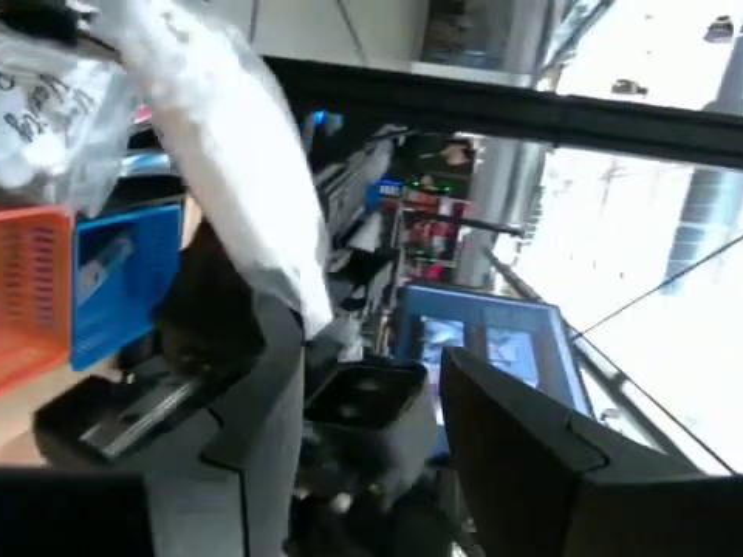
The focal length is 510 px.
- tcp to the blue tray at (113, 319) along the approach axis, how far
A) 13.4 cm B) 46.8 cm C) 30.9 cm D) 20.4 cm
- C) 30.9 cm
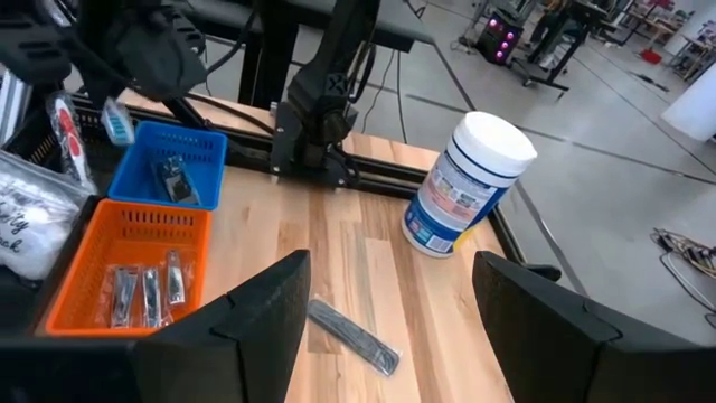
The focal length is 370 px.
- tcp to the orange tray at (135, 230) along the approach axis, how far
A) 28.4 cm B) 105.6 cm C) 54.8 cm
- A) 28.4 cm
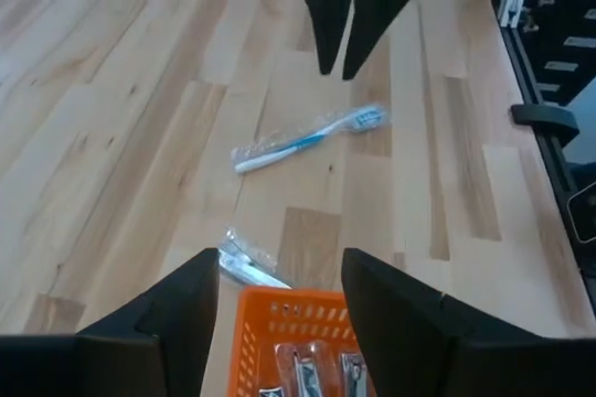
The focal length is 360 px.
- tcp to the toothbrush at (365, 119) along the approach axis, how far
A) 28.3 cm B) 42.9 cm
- A) 28.3 cm
